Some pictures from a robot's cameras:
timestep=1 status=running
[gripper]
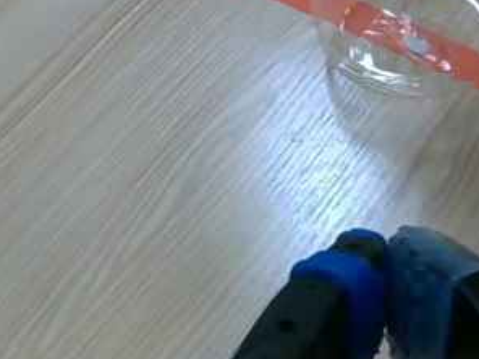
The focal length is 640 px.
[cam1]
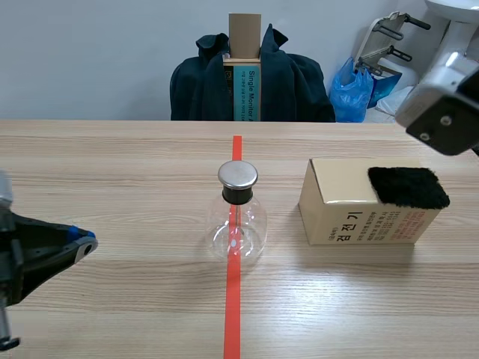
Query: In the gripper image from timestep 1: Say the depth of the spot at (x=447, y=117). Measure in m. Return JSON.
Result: {"value_m": 0.275}
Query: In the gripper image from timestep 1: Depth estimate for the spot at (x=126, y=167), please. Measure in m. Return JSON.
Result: {"value_m": 0.302}
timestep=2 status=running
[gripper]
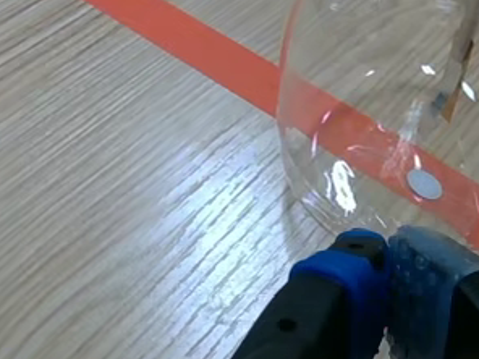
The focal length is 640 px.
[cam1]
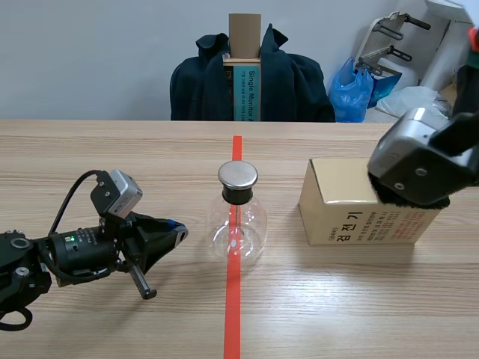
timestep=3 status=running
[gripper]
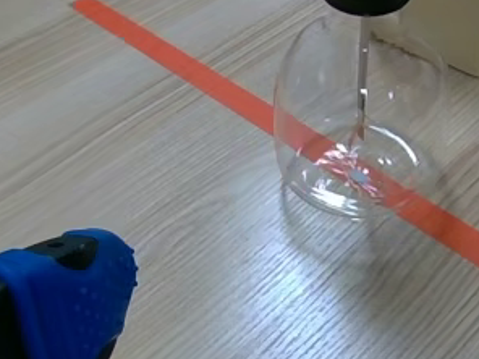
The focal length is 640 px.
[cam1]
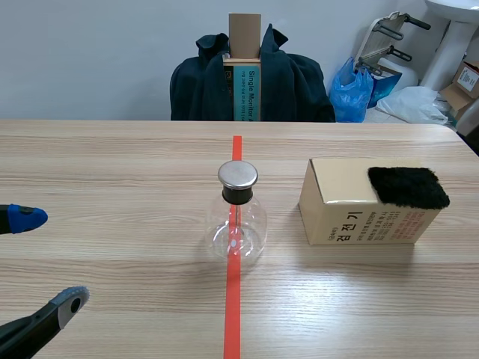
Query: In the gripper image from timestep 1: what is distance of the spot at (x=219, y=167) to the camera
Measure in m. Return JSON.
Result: {"value_m": 0.290}
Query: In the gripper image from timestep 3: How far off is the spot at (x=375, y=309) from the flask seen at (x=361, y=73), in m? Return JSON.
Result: {"value_m": 0.114}
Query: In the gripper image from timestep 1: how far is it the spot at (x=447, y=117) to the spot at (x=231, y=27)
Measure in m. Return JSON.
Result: {"value_m": 0.121}
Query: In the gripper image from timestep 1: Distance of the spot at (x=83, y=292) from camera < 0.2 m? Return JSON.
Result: {"value": false}
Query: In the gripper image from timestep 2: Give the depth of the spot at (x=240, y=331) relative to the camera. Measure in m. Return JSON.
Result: {"value_m": 0.169}
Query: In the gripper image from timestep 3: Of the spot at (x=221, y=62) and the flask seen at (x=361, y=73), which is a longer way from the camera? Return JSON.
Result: {"value": "spot at (x=221, y=62)"}
